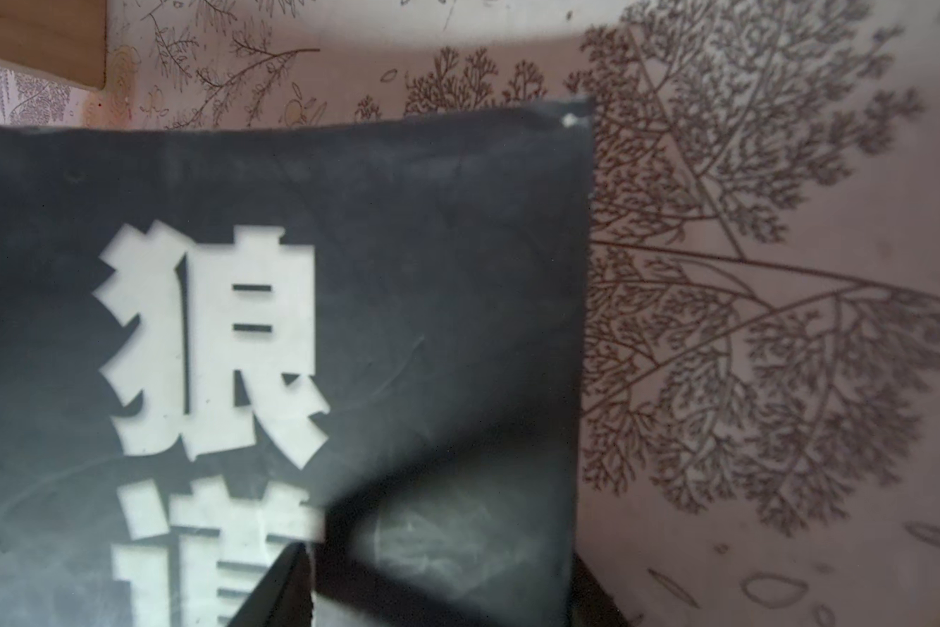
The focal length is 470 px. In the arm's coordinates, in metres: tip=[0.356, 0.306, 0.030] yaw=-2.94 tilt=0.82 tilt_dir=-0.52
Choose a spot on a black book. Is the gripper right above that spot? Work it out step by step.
Black book: pixel (198, 336)
Spot straight below the gripper: (430, 573)
Offset right in the image ≈ -0.031 m
Offset up in the image ≈ 0.044 m
Image right, in the arm's axes = (cos(yaw), sin(yaw)) = (cos(-2.94), sin(-2.94)) = (-0.980, -0.200)
Image up, in the arm's axes = (-sin(yaw), cos(yaw)) = (0.200, -0.980)
Move = offset right × image right + offset up × image up = -0.031 × (-0.980, -0.200) + 0.044 × (0.200, -0.980) = (0.039, -0.037) m
Target = tip + move = (0.356, 0.306) + (0.039, -0.037) = (0.395, 0.269) m
Length of the move = √(0.039² + (-0.037)²) = 0.054 m
Lined up (within 0.02 m)? 0.054 ≥ 0.02, so no
